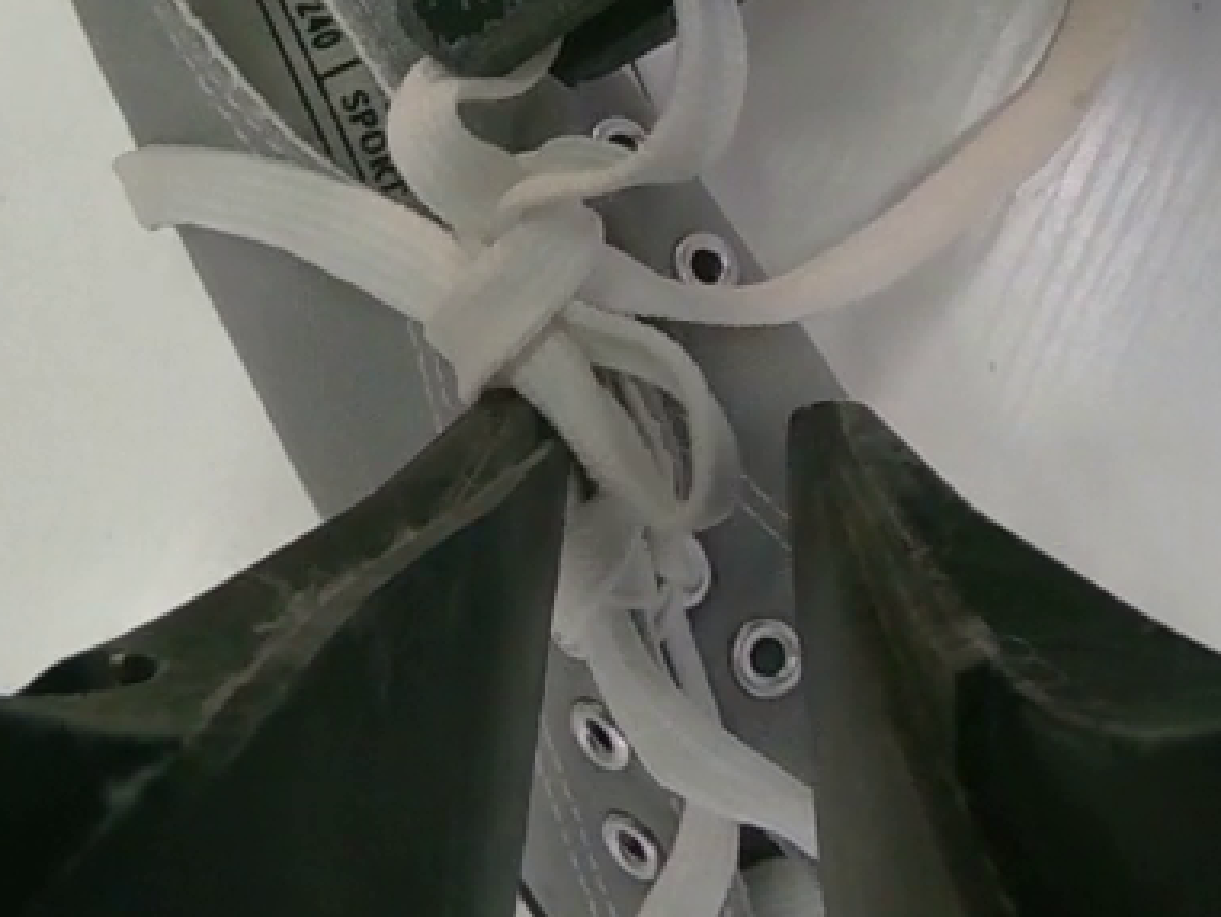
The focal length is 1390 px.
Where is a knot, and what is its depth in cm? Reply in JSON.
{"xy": [517, 286], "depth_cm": 14.2}
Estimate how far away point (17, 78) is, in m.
0.223
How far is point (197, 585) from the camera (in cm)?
22.8
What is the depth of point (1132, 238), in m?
0.203
